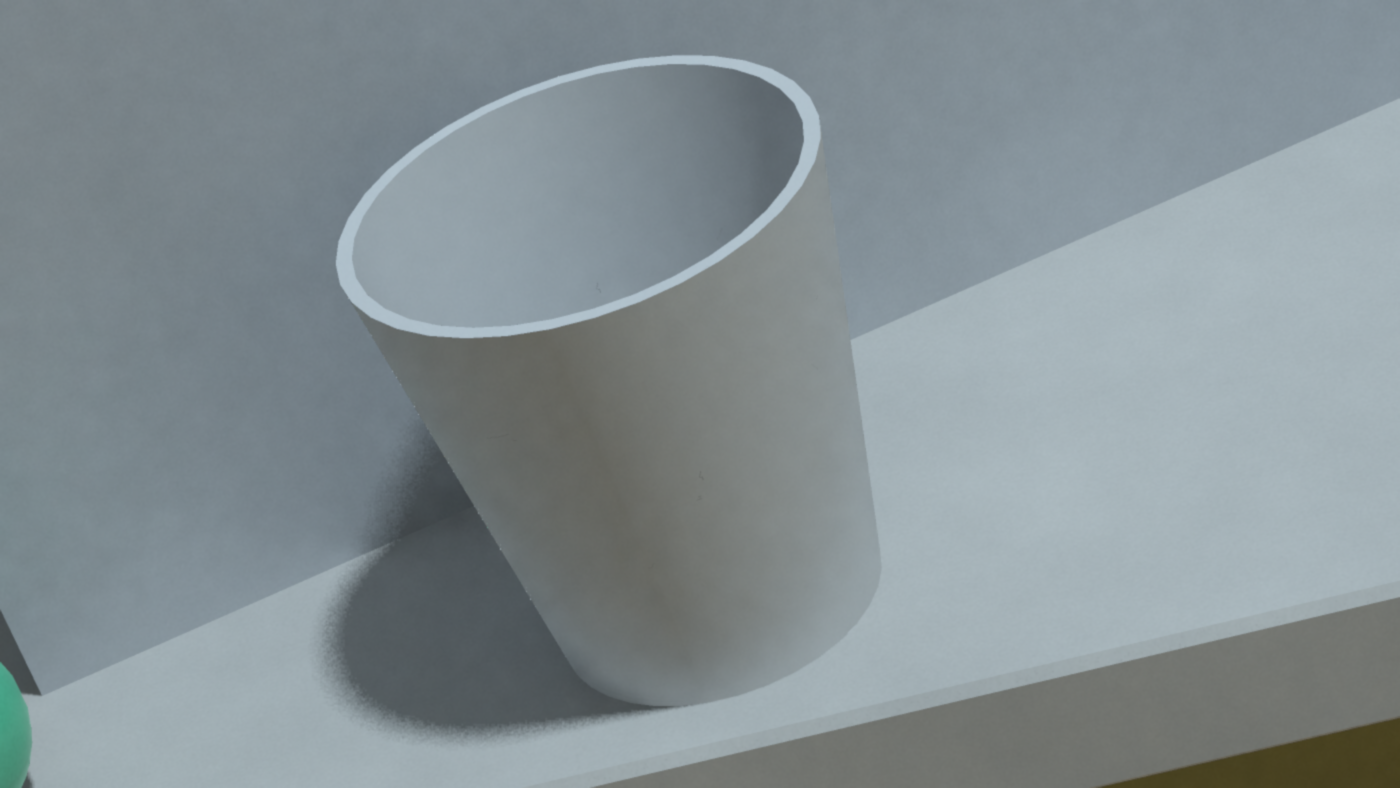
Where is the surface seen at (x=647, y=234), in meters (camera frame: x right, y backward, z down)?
(-0.010, -0.728, -0.030)

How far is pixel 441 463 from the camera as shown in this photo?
77.3 centimetres

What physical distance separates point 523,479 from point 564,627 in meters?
0.043

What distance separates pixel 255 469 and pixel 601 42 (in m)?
0.109

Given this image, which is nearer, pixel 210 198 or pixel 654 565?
pixel 654 565

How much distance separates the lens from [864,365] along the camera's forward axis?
2.564 ft

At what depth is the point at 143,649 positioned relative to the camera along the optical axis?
0.770 metres

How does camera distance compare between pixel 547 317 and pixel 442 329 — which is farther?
pixel 547 317

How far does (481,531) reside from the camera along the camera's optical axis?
77.1 cm

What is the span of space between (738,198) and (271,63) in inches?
3.61

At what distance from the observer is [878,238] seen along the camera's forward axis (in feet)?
2.566

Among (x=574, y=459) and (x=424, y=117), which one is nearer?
(x=574, y=459)

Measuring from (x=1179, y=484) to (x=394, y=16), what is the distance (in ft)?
0.564

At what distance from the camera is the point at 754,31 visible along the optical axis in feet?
2.467

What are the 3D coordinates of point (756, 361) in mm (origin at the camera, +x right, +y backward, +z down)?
(10, -662, -6)

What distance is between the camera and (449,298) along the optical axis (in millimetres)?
714

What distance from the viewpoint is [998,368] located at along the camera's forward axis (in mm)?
766
